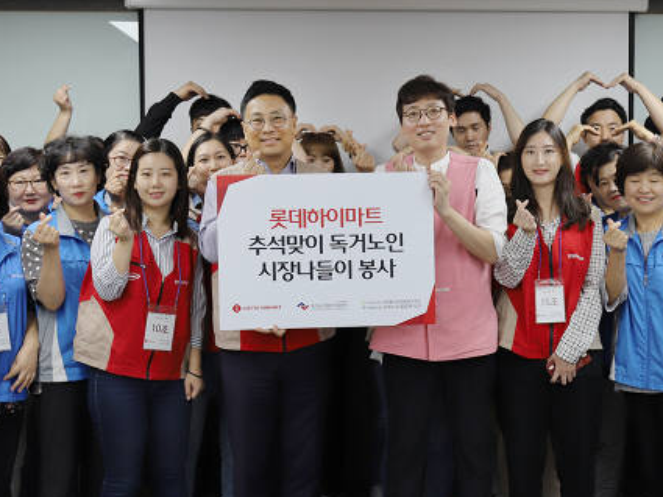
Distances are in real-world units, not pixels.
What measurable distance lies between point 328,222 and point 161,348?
695 mm

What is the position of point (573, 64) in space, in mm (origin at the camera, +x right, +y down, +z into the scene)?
(1511, -1149, 5047)

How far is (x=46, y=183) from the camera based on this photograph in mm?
3284

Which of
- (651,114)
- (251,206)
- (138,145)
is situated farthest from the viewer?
(651,114)

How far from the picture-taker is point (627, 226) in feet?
9.33

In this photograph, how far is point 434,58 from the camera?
502cm

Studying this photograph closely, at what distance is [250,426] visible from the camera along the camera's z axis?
2.77 m

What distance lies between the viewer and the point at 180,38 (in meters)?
5.04

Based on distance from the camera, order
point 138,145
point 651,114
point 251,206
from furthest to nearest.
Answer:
point 651,114
point 138,145
point 251,206

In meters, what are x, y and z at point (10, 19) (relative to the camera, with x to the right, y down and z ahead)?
(-1.99, -1.43, 5.12)

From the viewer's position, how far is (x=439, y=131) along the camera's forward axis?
270 cm

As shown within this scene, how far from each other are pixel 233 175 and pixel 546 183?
1058 mm

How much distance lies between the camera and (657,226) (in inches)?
109

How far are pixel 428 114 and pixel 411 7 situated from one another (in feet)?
8.11

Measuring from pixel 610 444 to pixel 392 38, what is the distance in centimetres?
277

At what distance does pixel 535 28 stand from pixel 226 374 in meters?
3.28

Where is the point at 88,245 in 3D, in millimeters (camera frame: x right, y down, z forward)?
(-838, -13, 2889)

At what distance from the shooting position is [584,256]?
2776 mm

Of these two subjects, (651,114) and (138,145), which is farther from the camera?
(651,114)

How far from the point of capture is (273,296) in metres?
2.62

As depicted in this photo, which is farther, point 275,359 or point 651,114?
point 651,114

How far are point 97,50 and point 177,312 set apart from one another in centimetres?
291
